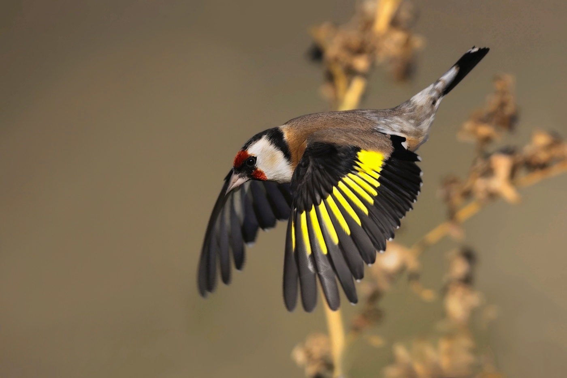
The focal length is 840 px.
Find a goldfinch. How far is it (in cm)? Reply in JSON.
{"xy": [327, 193], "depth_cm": 29.7}
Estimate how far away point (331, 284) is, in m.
0.284
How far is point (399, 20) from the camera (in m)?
0.339
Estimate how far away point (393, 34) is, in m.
0.334
